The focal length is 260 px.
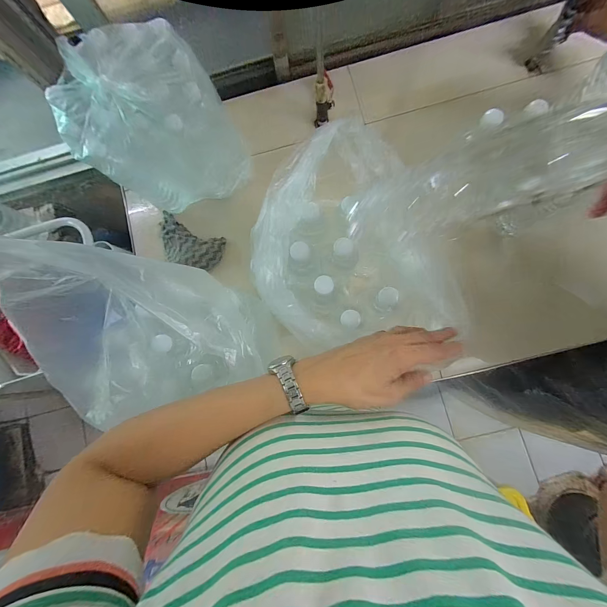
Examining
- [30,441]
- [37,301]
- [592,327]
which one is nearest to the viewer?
[37,301]

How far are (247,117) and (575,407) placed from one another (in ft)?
3.37

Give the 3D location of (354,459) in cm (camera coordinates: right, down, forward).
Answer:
(4.1, 12.6, 21.2)

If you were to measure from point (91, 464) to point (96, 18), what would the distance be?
2.404 feet

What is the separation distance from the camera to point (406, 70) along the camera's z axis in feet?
2.53

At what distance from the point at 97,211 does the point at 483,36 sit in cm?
120.3

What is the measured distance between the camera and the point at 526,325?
677 mm

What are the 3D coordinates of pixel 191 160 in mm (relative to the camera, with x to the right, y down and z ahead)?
(-210, -266, 491)

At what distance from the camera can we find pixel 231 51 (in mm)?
759

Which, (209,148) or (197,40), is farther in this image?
(197,40)

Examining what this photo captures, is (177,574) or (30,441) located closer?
(177,574)

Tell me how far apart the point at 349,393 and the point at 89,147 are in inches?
21.48

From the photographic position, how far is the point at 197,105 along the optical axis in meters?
0.45

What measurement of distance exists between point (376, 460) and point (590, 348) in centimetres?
61.0

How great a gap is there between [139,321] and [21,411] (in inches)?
68.58

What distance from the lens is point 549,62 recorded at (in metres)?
0.62

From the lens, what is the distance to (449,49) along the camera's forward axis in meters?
0.71

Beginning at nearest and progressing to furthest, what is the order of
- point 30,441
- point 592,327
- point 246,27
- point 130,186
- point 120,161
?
point 120,161 < point 130,186 < point 592,327 < point 246,27 < point 30,441

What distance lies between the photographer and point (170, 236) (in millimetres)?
608

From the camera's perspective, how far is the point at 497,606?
130 mm

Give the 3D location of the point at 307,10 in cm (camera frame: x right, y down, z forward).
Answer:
(0.9, -62.5, 56.1)

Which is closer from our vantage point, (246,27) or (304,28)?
(304,28)

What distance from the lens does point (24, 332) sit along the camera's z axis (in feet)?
0.97
